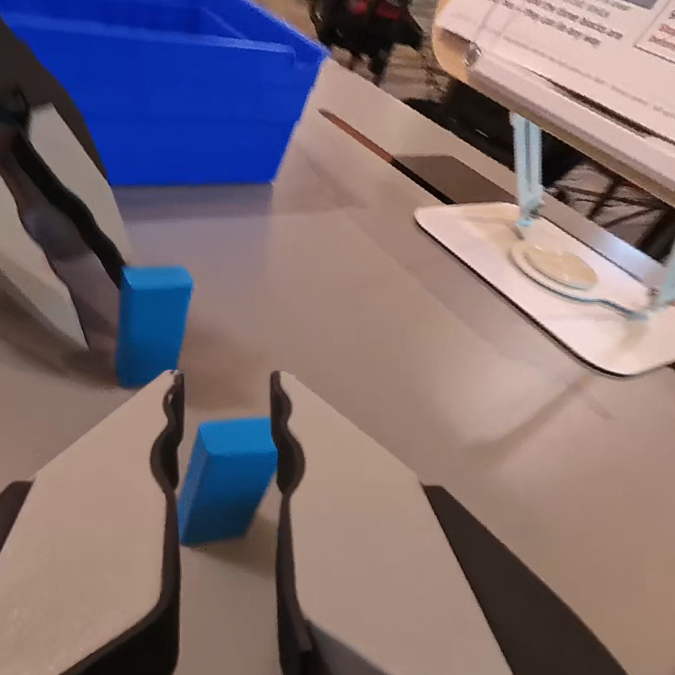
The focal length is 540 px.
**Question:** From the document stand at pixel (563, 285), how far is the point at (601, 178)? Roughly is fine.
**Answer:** 322 cm

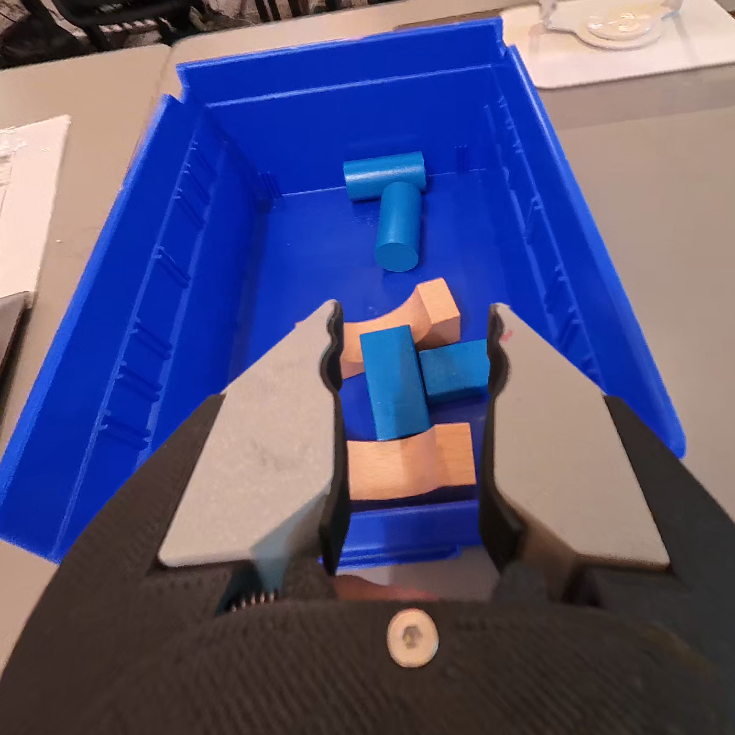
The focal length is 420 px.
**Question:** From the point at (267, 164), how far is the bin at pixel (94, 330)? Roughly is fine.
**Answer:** 20 cm

